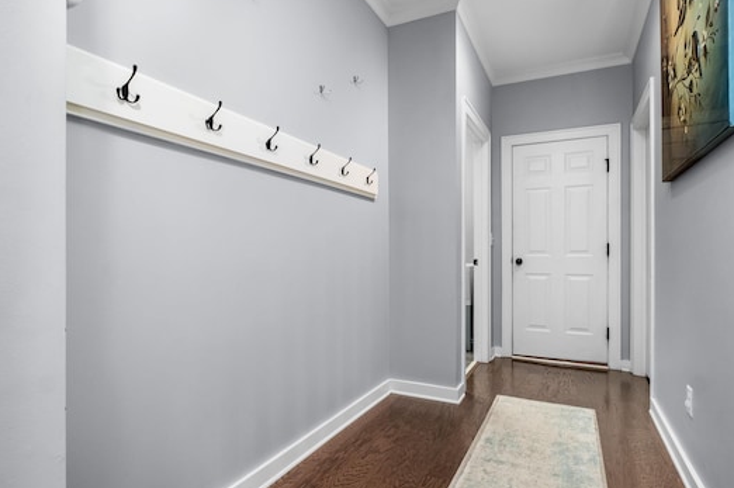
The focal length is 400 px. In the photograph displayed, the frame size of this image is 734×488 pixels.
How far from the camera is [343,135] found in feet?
7.42

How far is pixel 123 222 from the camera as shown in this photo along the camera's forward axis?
119 cm

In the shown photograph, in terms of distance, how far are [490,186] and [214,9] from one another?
8.97ft

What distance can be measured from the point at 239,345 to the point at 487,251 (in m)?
2.50

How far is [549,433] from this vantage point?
206cm

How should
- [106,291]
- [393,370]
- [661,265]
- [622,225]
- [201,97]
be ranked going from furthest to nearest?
[622,225]
[393,370]
[661,265]
[201,97]
[106,291]

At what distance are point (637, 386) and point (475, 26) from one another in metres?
2.91

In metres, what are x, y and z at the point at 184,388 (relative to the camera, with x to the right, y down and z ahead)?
(-0.60, 0.48, 1.34)

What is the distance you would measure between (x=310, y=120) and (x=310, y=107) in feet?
0.20

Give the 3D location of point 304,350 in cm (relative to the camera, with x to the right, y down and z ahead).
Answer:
(-29, 51, 190)

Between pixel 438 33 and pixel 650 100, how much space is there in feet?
4.62

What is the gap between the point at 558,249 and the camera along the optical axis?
11.5 ft

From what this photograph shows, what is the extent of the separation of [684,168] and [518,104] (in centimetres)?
224

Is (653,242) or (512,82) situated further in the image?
(512,82)

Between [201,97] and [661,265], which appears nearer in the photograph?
[201,97]

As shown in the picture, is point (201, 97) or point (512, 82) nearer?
point (201, 97)

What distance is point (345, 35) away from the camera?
230 cm

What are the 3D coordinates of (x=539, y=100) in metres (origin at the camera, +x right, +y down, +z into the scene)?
(1.57, -1.30, 3.58)

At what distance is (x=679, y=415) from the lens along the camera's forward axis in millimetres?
1754

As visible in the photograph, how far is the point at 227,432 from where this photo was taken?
4.88 feet

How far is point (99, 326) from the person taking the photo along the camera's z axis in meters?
1.12

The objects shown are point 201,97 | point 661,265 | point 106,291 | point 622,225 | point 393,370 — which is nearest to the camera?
point 106,291

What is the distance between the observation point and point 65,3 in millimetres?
804
